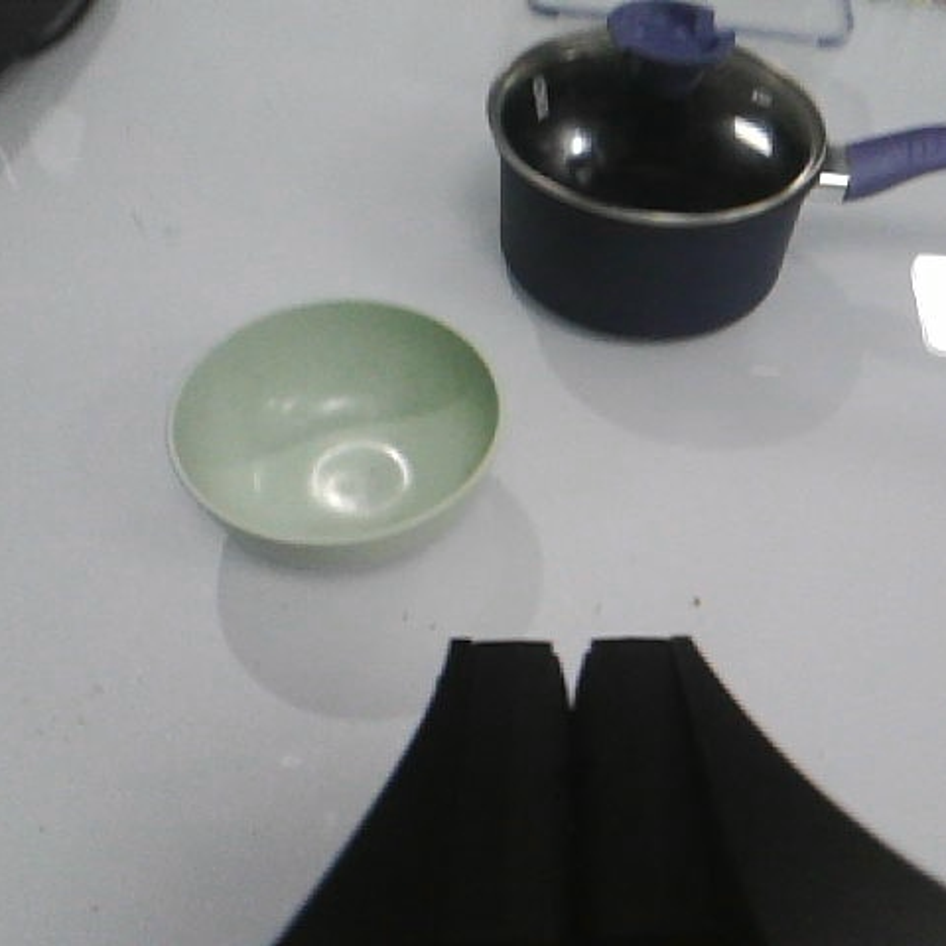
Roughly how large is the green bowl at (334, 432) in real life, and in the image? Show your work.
Actual span ≈ 13.4 cm
Opposite edges: (170, 425), (495, 433)
Span in the image = √((495 - 170)² + (433 - 425)²) = 325 px
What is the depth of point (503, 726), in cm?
9.6
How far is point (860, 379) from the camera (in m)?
0.51
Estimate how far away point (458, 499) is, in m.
0.39
